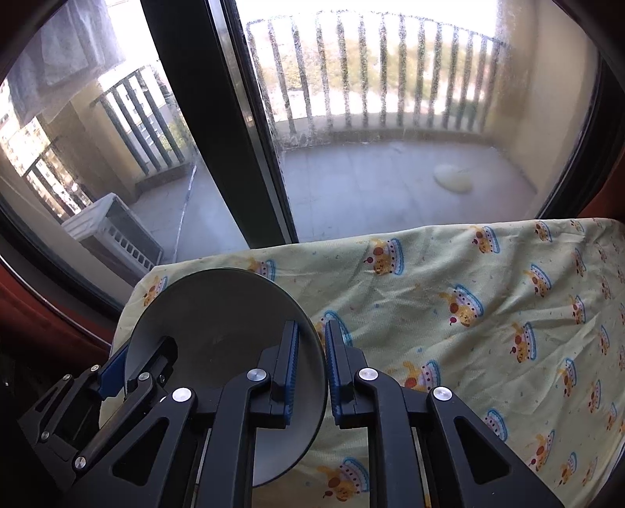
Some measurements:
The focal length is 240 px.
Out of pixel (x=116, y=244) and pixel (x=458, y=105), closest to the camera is pixel (x=458, y=105).
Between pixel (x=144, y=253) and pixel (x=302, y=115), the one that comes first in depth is pixel (x=302, y=115).
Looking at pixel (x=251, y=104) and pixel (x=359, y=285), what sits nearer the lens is pixel (x=359, y=285).
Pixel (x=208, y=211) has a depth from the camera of 136.1 centimeters.
